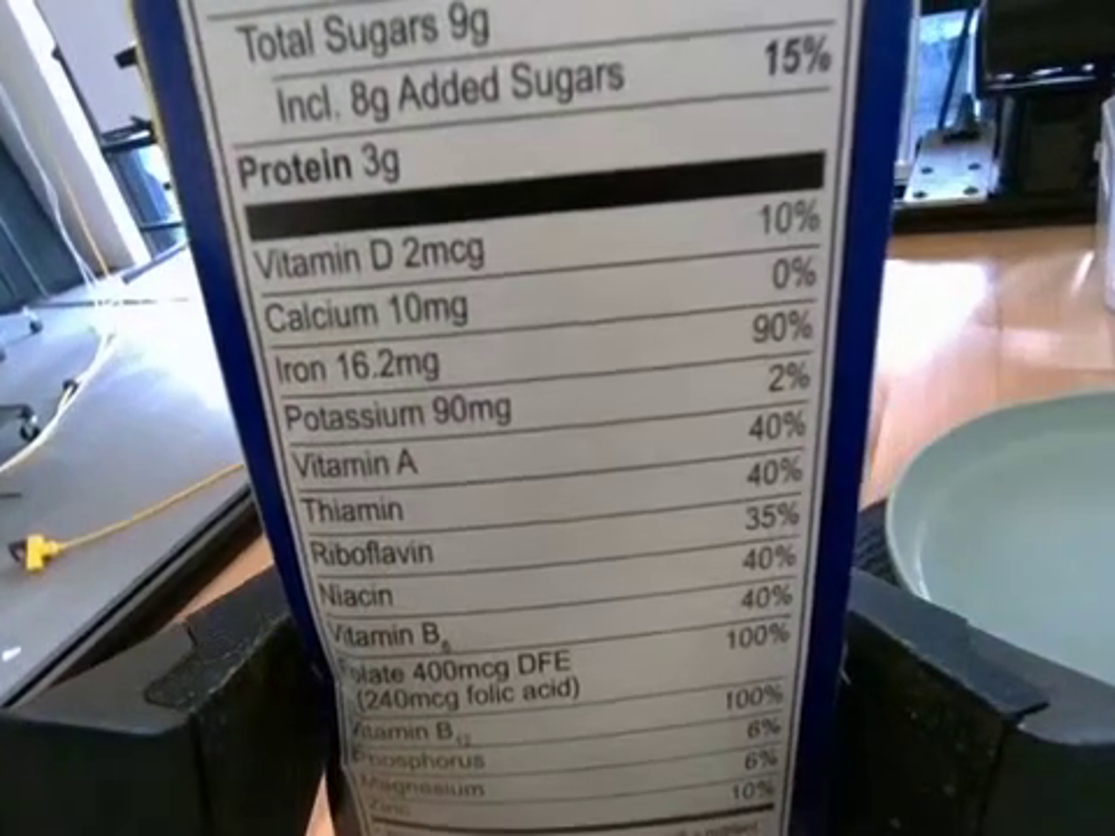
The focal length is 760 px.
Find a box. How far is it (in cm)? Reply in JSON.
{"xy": [535, 419], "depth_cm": 6.1}
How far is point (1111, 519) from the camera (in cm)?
27.1
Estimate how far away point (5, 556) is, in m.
2.160
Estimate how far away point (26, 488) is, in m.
2.489
